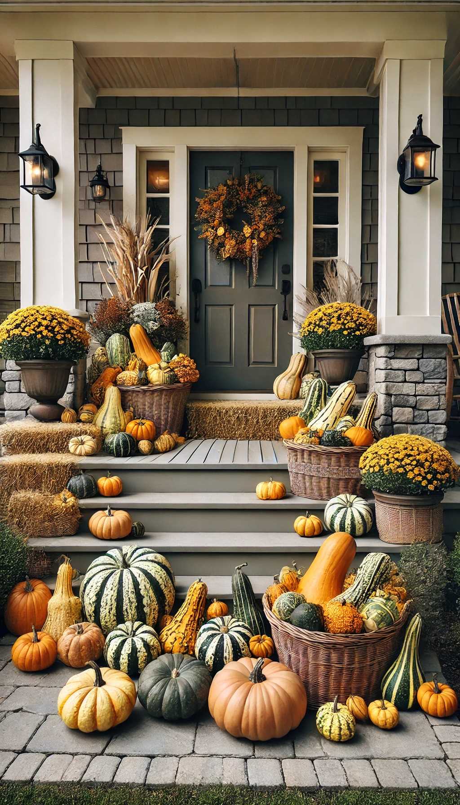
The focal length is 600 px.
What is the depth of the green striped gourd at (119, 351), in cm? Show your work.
Edges: (117, 333), (123, 370)
True span: about 28.7 cm
Span in pixels = sqrt((123 - 117)^2 + (370 - 333)^2) = 37 px
Depth = focal length * true span / span in pixels = 600 * 28.7 / 37 = 465.4 cm
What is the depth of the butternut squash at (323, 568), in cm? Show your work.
Edges: (350, 535), (310, 602)
True span: about 32.6 cm
Span in pixels = sqrt((350 - 310)^2 + (602 - 535)^2) = 78 px
Depth = focal length * true span / span in pixels = 600 * 32.6 / 78 = 250.8 cm
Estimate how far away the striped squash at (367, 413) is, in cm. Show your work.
Edges: (373, 391), (365, 428)
True span: about 22.9 cm
Span in pixels = sqrt((373 - 365)^2 + (428 - 391)^2) = 38 px
Depth = focal length * true span / span in pixels = 600 * 22.9 / 38 = 361.6 cm
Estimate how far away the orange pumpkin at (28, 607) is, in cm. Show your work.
Edges: (28, 578), (28, 632)
True span: about 25.2 cm
Span in pixels = 632 - 578 = 54 px
Depth = focal length * true span / span in pixels = 600 * 25.2 / 54 = 280.0 cm
